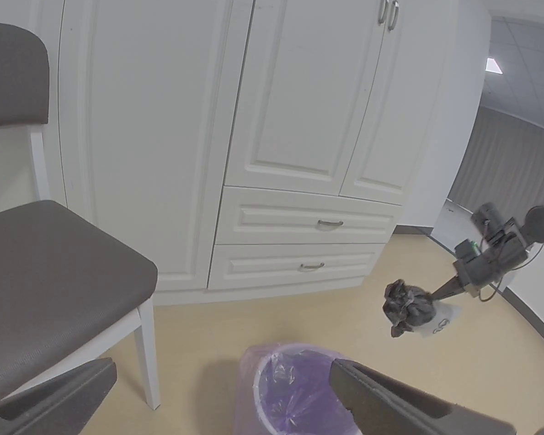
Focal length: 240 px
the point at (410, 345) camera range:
86.6 cm
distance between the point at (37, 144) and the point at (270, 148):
54.8 cm
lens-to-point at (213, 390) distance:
51.0 cm
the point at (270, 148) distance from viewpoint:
62.5 cm
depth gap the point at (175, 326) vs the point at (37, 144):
34.0 cm
